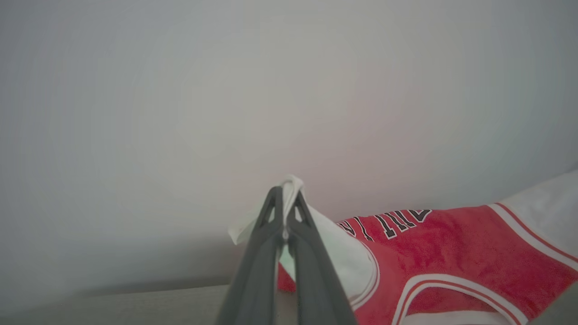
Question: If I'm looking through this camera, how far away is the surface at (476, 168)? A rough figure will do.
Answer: 34 cm

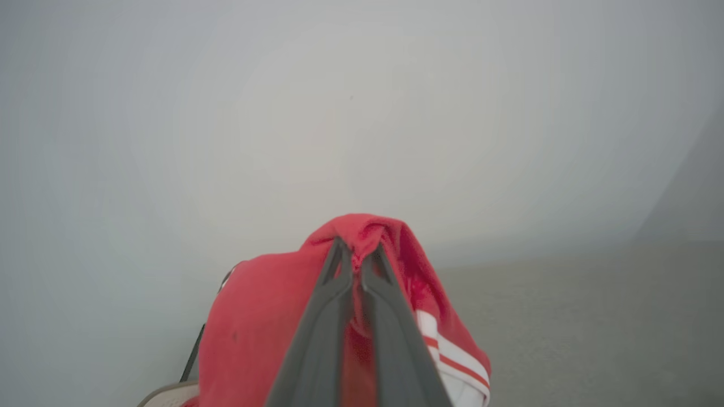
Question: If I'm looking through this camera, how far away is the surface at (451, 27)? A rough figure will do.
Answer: 41 cm

